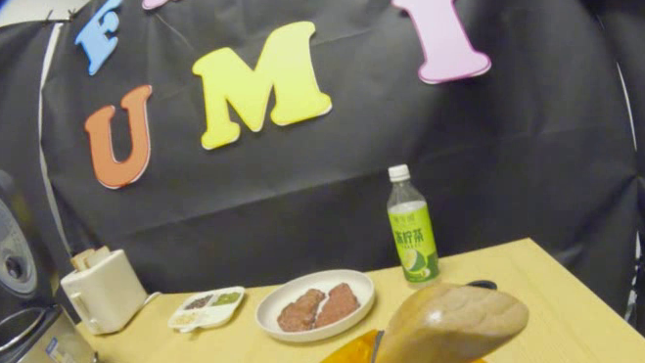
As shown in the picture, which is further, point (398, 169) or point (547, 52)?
point (547, 52)

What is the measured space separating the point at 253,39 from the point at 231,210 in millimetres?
526

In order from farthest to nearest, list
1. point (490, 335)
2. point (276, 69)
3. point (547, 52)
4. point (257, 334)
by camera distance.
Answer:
point (276, 69) → point (547, 52) → point (257, 334) → point (490, 335)

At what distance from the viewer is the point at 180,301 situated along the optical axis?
681 millimetres

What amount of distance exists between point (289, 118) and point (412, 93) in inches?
11.86

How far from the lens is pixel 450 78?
63.2 cm

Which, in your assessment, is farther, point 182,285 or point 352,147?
point 182,285

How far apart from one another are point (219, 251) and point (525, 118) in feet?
2.844

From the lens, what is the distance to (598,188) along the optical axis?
1.795ft

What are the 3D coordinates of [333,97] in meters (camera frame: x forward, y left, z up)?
(0.728, -0.019, 0.226)

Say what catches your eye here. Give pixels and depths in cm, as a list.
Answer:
- wooden spoon (445,331): 6.1 cm

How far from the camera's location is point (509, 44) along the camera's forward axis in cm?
58.4

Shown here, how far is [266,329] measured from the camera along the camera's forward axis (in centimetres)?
41.4

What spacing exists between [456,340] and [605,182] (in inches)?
31.64

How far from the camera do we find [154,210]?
0.853 m

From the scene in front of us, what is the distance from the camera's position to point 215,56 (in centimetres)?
80.1

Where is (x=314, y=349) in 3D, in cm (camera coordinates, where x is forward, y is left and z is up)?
(37.2, 2.2, -25.3)

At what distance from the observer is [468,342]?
0.196ft
